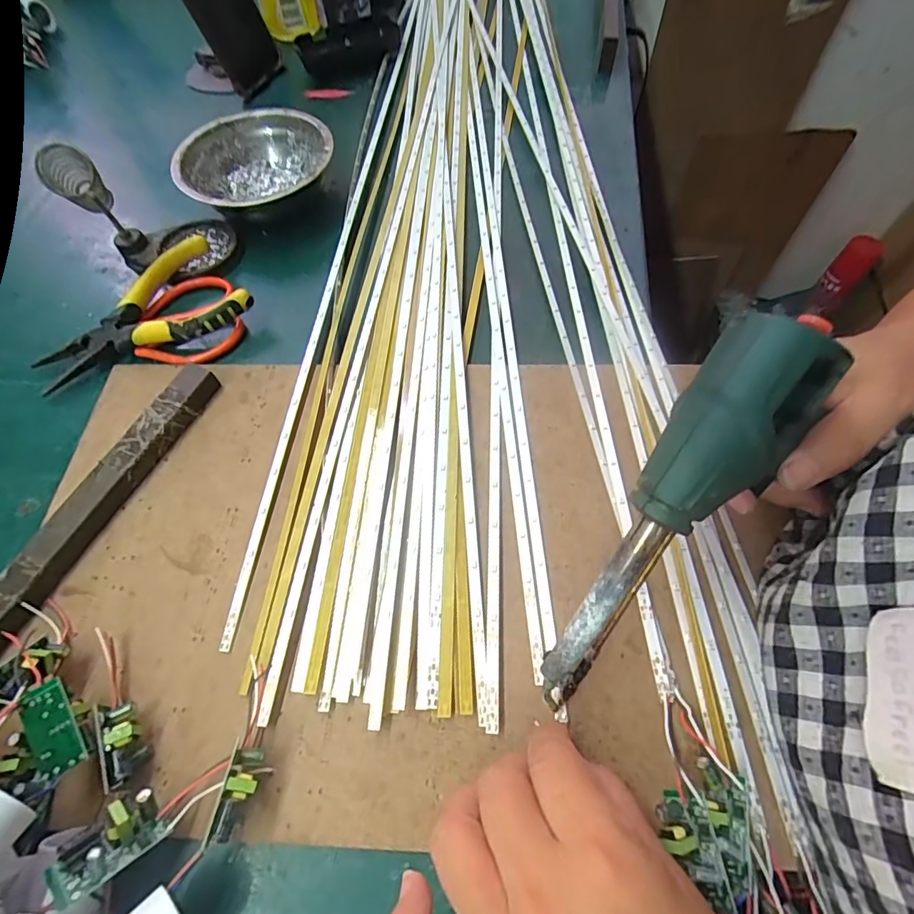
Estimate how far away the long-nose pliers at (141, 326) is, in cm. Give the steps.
Edge pixels: (36, 368), (204, 235)
Actual size across the view ~ 15.2 cm
Size in pixels = sqrt((204 - 36)**2 + (368 - 235)**2) = 214 px
Focal length ~ 480 px
Depth = focal length * actual size / size in pixels = 480 * 15.2 / 214 = 34.1 cm
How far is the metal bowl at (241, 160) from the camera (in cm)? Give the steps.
Edge pixels: (172, 180), (334, 137)
Actual size across the view ~ 14.2 cm
Size in pixels = sqrt((334 - 172)**2 + (180 - 137)**2) = 168 px
Depth = focal length * actual size / size in pixels = 480 * 14.2 / 168 = 40.6 cm
